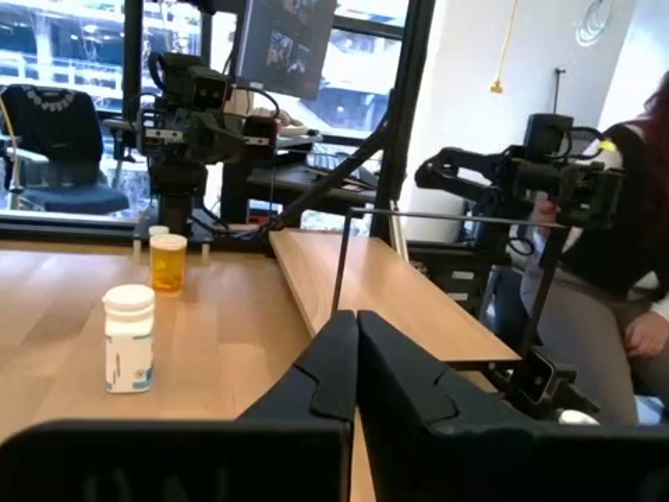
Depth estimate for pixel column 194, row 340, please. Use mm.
approx. 474 millimetres
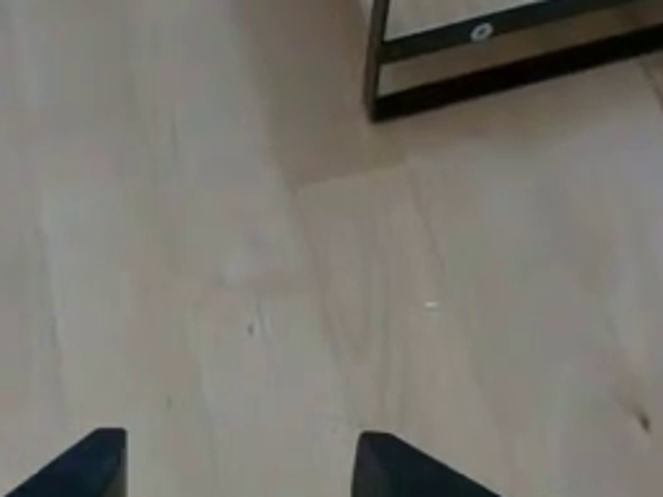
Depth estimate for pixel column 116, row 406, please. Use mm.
approx. 282 millimetres
